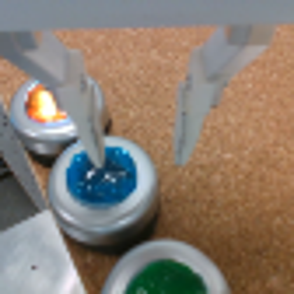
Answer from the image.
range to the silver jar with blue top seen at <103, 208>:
208 mm
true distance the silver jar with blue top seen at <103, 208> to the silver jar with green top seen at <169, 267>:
51 mm
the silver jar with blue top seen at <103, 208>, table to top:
48 mm
